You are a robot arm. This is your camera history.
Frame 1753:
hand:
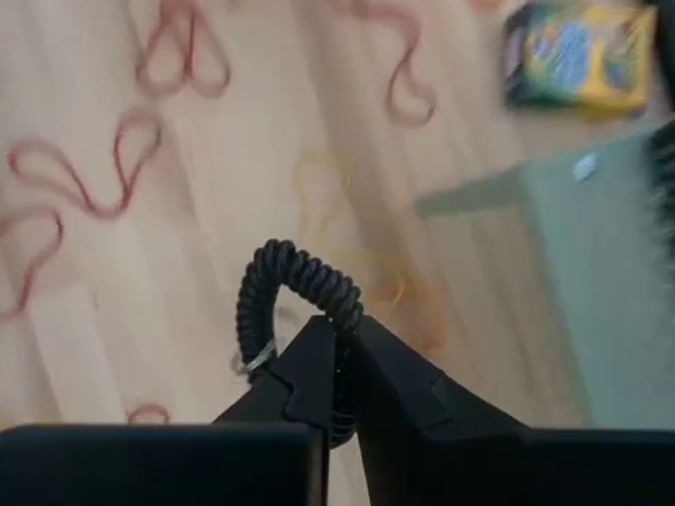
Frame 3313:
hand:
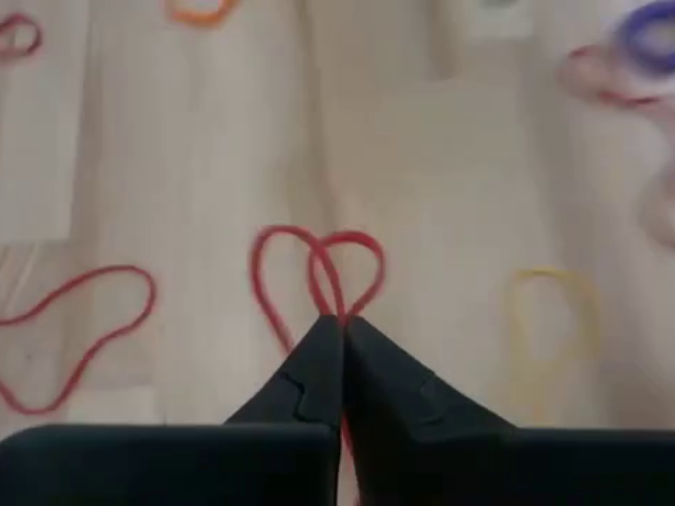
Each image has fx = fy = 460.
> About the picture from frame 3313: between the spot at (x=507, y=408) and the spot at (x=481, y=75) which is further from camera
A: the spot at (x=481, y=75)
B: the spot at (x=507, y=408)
A: the spot at (x=481, y=75)
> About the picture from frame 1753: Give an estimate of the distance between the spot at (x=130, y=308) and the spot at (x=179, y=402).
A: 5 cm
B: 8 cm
B: 8 cm
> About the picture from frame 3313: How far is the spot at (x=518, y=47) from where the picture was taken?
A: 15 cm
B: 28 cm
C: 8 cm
B: 28 cm
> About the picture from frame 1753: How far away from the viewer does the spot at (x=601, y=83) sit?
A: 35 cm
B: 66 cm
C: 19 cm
A: 35 cm
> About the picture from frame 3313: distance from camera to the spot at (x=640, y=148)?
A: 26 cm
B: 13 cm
A: 26 cm
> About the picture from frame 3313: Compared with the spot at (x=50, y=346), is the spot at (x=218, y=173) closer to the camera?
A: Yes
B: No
B: No
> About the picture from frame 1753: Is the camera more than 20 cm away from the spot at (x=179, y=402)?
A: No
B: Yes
B: Yes
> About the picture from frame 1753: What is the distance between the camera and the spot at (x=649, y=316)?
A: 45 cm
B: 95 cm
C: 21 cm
C: 21 cm
